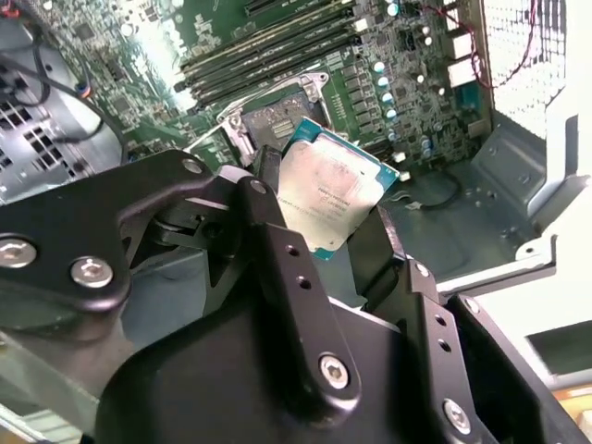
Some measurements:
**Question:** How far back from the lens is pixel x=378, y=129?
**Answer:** 12.9 inches

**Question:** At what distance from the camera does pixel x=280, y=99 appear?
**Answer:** 12.3 inches

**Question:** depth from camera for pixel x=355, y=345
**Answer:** 3.2 inches

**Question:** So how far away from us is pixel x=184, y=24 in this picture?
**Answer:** 11.1 inches

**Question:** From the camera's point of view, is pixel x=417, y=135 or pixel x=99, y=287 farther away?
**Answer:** pixel x=417, y=135

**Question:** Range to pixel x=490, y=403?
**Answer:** 3.8 inches

